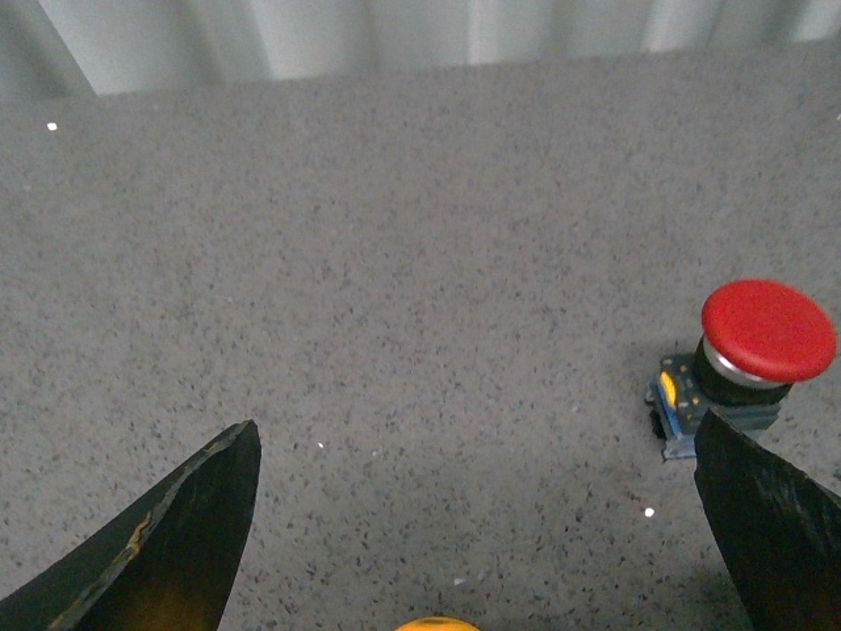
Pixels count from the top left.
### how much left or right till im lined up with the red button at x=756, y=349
0.092 meters to the right to line up with the red button at x=756, y=349.

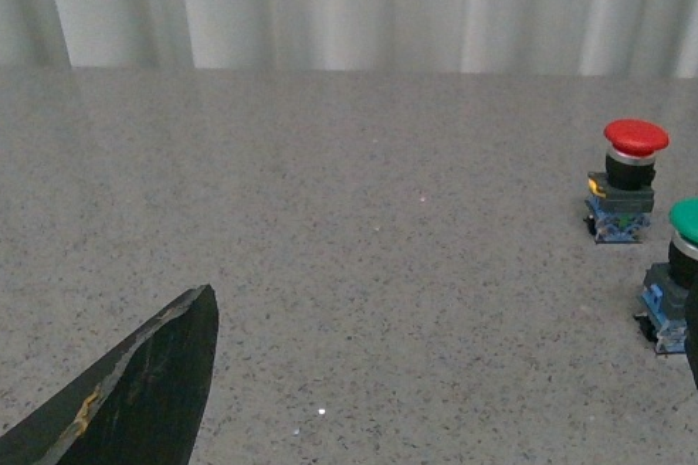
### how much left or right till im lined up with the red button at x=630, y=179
0.142 meters to the right to line up with the red button at x=630, y=179.

